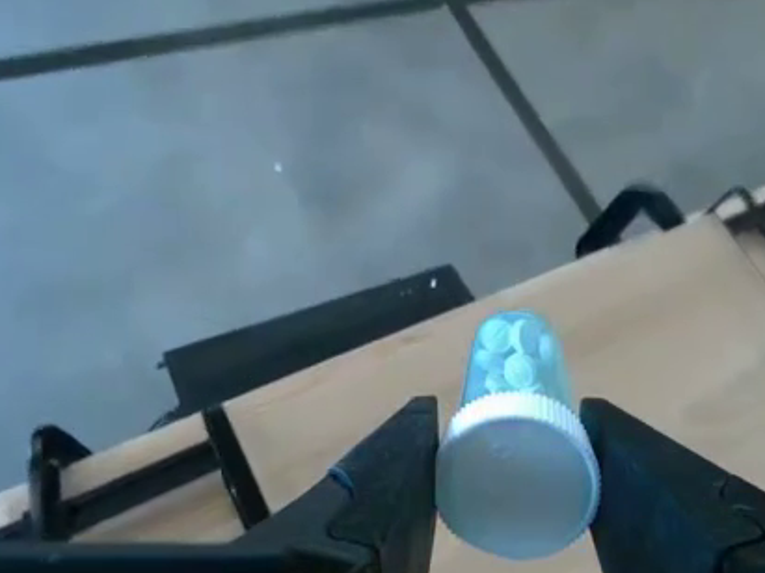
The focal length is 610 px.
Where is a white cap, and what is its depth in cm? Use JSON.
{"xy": [516, 467], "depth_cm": 8.9}
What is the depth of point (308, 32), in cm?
173.9
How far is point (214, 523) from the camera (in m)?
0.419
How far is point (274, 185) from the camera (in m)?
1.496
